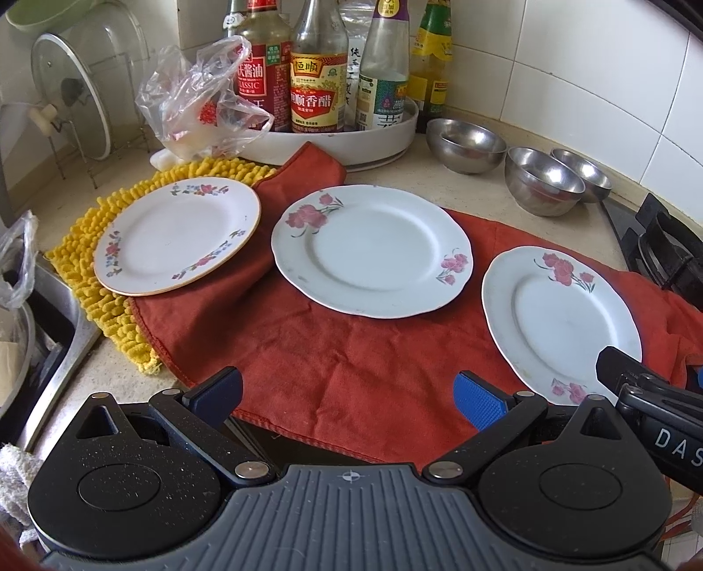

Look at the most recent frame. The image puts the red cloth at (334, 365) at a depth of 22 centimetres.
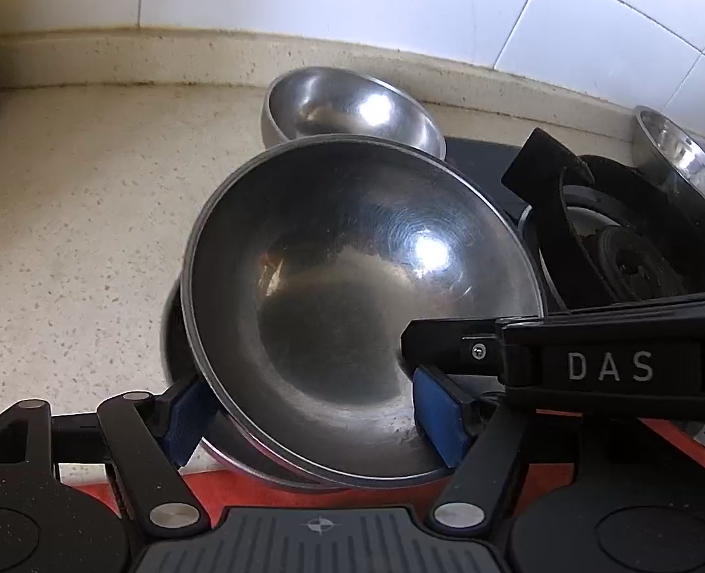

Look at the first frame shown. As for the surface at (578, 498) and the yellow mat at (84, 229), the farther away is the yellow mat at (84, 229).
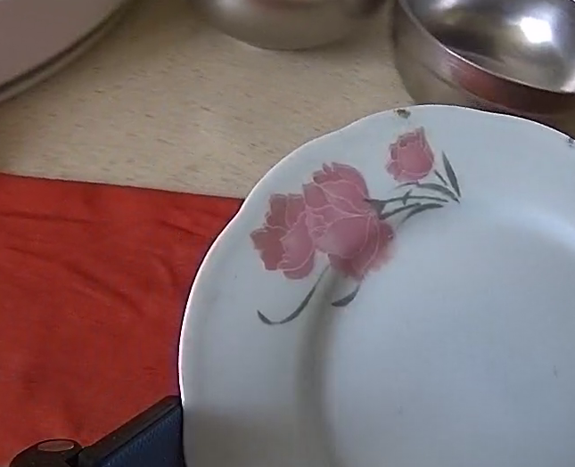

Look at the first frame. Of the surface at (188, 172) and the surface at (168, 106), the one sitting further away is the surface at (188, 172).
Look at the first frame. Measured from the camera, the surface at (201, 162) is 35 centimetres away.
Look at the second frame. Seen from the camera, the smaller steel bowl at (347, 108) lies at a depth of 31 centimetres.
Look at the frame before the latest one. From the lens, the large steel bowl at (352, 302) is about 17 centimetres away.
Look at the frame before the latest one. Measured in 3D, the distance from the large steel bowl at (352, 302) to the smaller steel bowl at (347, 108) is 19 centimetres.
